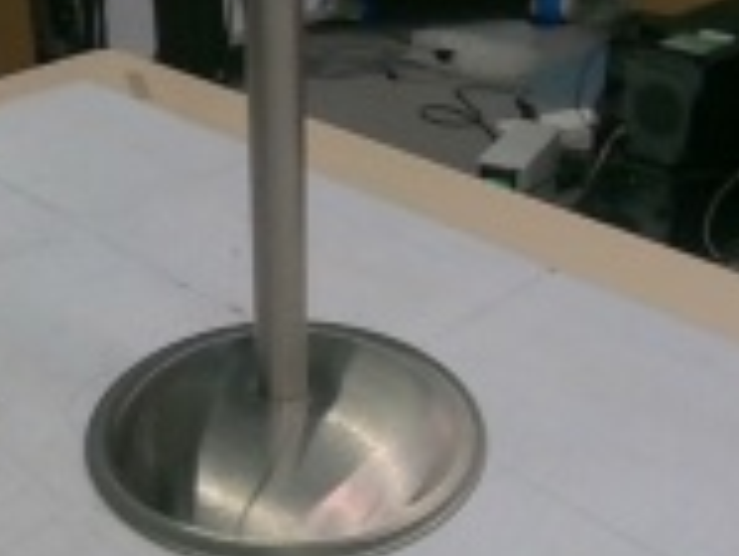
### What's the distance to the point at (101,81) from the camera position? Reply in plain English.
Close to 78.1 cm.

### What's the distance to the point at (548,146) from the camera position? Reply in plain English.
Close to 198.1 cm.

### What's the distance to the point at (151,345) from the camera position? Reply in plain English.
Close to 45.6 cm.

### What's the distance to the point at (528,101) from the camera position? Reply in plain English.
Close to 256.0 cm.

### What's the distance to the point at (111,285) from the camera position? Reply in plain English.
Close to 50.2 cm.

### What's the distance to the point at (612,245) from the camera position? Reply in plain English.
Close to 54.5 cm.

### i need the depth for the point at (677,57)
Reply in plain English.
Its depth is about 170.9 cm.

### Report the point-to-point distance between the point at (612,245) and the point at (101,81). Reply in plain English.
Just about 41.1 cm.

